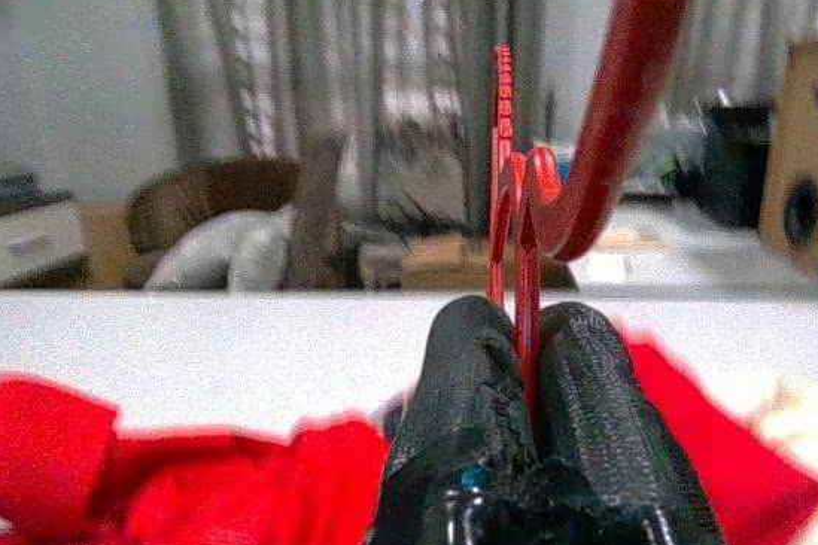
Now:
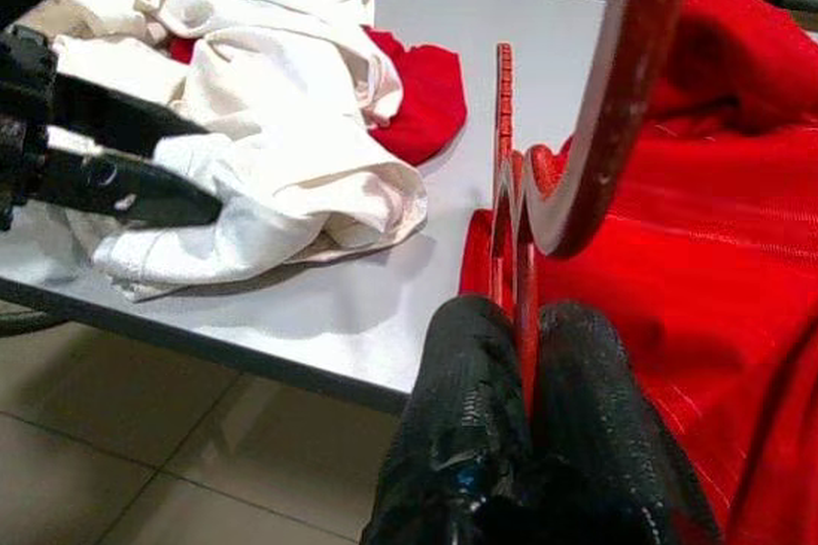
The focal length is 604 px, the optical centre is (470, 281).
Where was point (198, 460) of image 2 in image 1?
out of view
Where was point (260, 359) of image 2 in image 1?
out of view
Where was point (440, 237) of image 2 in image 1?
out of view
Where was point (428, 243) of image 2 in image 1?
out of view
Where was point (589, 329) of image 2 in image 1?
on the gripper
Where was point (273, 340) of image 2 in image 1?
out of view
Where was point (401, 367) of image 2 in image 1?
out of view
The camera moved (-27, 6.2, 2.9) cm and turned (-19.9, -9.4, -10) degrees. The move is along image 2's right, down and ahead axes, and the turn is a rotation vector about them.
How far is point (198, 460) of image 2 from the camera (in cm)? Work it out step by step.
In image 1: out of view, so can't triangulate
Estimated depth ≈ 99.3 cm
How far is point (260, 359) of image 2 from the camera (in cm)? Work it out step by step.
In image 1: out of view, so can't triangulate
Estimated depth ≈ 25.3 cm
